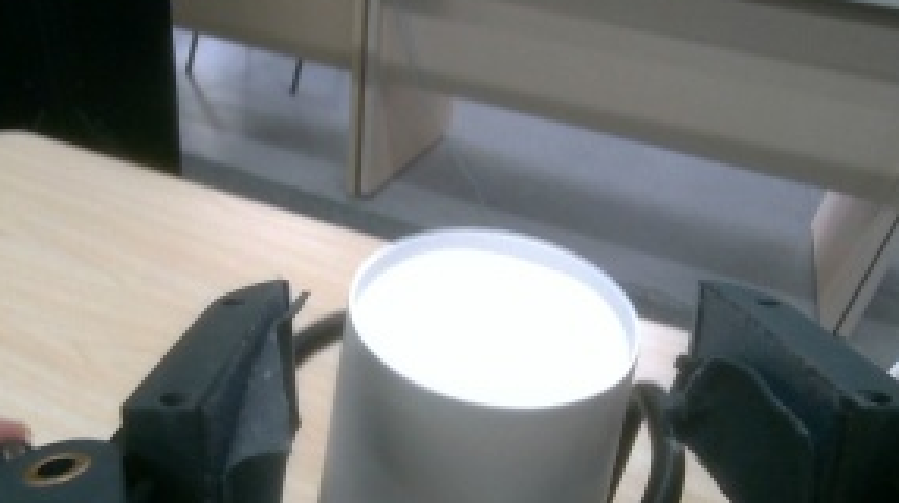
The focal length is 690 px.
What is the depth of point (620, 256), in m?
1.71
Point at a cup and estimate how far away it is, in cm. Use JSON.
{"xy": [491, 325], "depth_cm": 10.1}
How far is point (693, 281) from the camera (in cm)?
164.5
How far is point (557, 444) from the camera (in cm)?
9.6
